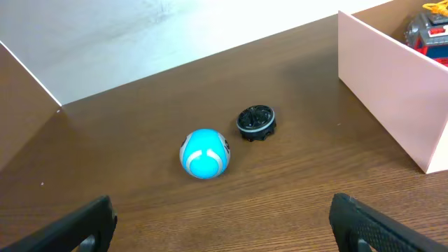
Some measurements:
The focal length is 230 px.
Does the blue ball fit in 2 centimeters of space side to side? Format: JSON Answer: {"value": false}
distance from camera to the blue ball in centimetres? A rough figure will do. Format: JSON Answer: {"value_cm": 25}
